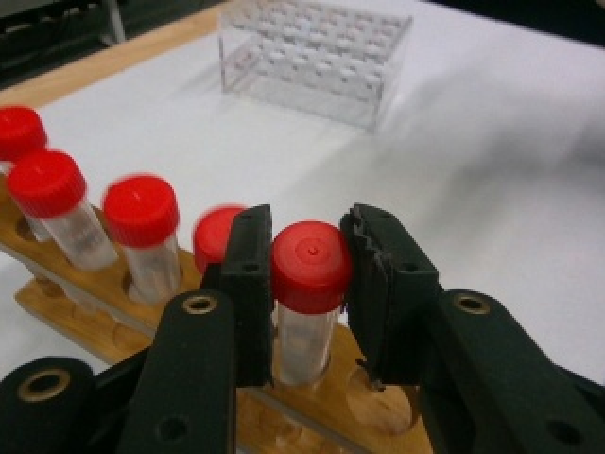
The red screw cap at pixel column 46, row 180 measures 0.8 inches across.
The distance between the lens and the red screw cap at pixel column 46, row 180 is 4.8 inches.
